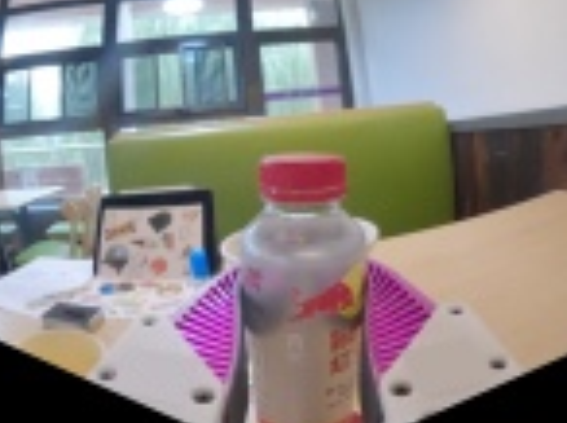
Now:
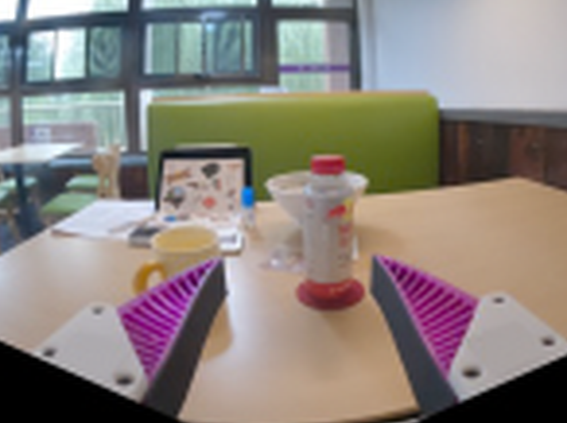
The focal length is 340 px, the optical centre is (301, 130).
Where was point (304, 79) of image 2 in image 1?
[295, 106]
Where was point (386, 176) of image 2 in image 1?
[391, 212]
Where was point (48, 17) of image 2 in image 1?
[23, 55]
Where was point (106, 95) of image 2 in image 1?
[85, 135]
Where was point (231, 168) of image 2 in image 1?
[186, 218]
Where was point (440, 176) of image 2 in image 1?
[456, 205]
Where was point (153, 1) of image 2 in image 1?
[129, 34]
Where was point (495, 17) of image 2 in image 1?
[499, 9]
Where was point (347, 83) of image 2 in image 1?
[339, 105]
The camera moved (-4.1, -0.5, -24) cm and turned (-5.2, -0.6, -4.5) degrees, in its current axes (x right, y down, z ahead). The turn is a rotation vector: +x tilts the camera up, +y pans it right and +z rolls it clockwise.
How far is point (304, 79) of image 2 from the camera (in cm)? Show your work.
Match in image 1: (295, 106)
Lens distortion: small
With the camera's turn undone = (295, 106) rotated by (5.2, 0.6, 4.5) degrees = (302, 74)
Shift in y = 74 - 79 = -5 px, too small to triangulate
Estimated depth ≈ 332.9 cm
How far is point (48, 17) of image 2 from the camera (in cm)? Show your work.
Match in image 1: (23, 55)
Lens distortion: too large to triangulate
Estimated depth ≈ 250.5 cm
